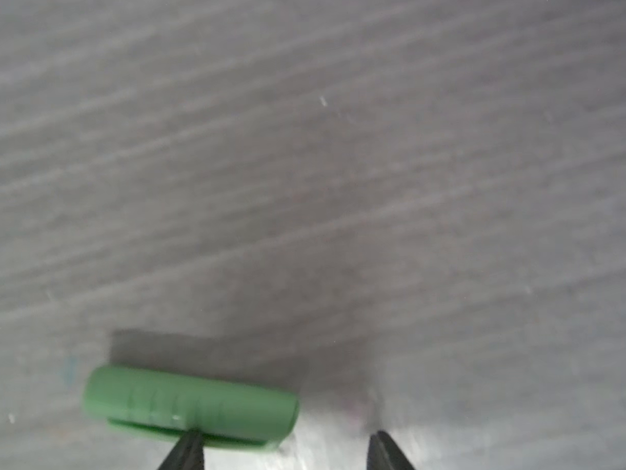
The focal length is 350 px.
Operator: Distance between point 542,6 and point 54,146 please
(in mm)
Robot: 135 mm
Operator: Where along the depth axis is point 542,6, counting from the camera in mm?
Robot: 96 mm
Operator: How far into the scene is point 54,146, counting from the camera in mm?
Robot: 92 mm
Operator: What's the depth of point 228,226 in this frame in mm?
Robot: 96 mm
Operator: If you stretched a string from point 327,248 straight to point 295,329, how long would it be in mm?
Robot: 24 mm
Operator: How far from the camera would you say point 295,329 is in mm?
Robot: 99 mm
